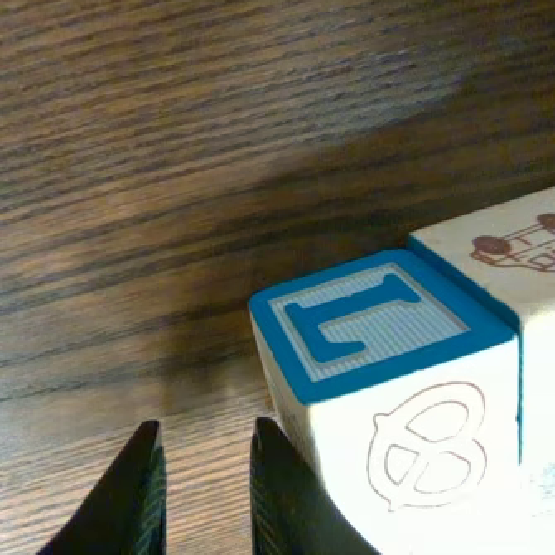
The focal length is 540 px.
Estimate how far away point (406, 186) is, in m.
0.092
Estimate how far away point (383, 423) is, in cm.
7.1
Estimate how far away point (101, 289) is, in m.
0.090
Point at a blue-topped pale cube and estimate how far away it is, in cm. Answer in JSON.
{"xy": [386, 353], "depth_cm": 7.2}
